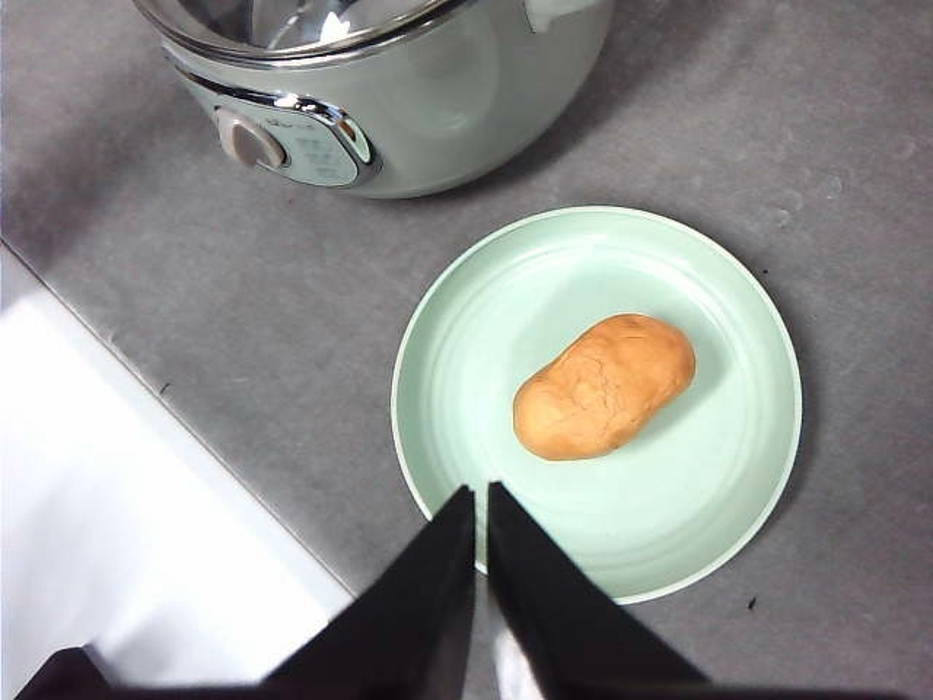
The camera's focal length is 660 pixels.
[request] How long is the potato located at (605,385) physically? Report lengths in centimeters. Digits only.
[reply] 8.9
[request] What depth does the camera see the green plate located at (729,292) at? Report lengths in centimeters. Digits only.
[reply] 33.3
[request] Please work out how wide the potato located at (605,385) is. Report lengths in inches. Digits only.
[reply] 2.0
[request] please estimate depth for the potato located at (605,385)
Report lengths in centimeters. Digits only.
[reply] 29.5
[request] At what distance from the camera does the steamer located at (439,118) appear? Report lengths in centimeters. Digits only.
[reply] 32.0
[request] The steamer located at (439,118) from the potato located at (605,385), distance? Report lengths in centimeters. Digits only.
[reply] 15.1
